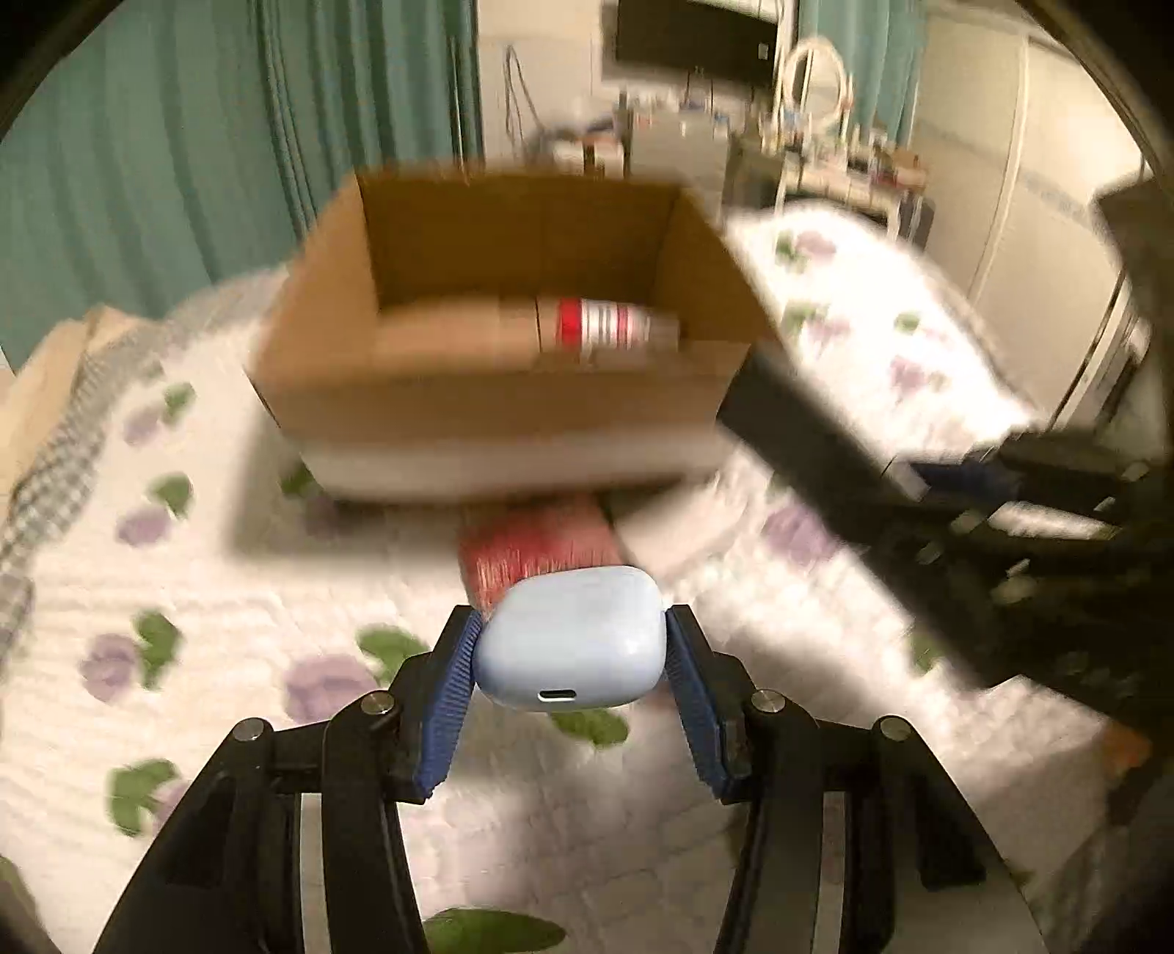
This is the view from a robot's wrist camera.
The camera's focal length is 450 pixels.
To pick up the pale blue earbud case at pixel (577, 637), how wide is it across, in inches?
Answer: Around 1.8 inches
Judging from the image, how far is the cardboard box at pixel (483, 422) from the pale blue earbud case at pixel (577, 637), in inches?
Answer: Around 3.7 inches
